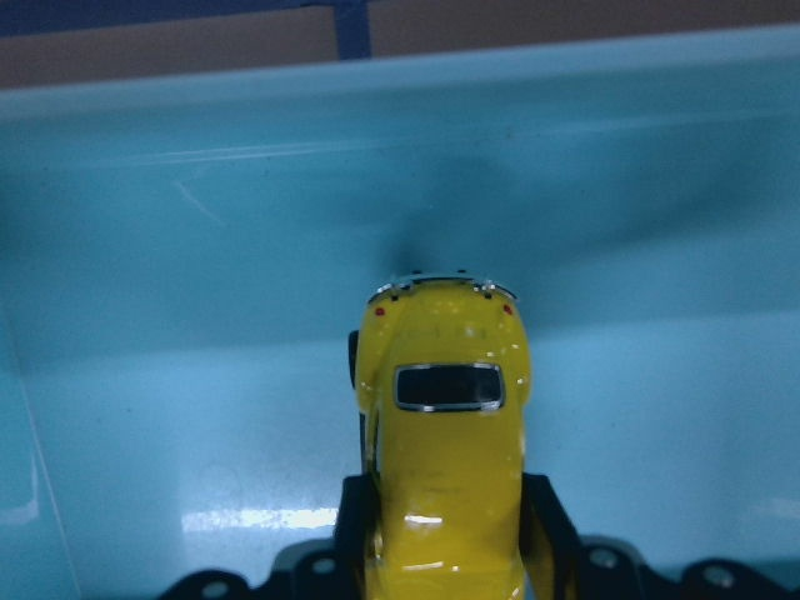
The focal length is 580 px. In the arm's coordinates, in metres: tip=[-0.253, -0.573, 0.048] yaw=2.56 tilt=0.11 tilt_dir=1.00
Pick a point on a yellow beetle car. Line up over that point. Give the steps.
Yellow beetle car: pixel (440, 359)
Where the gripper would land: (445, 509)
Error right in the picture ~ -0.001 m
Error up in the picture ~ 0.046 m
Picture right, in the arm's axes = (cos(yaw), sin(yaw)) = (cos(2.56), sin(2.56)) = (-0.836, 0.549)
Picture up, in the arm's axes = (-sin(yaw), cos(yaw)) = (-0.549, -0.836)
Move = error right * picture right + error up * picture up = -0.001 * (-0.836, 0.549) + 0.046 * (-0.549, -0.836) = (-0.024, -0.039) m
Goal = tip + move = (-0.253, -0.573) + (-0.024, -0.039) = (-0.277, -0.612) m
Distance to move = sqrt((-0.024)**2 + (-0.039)**2) = 0.046 m
Lined up already (within 0.02 m)? 0.046 >= 0.02, so no
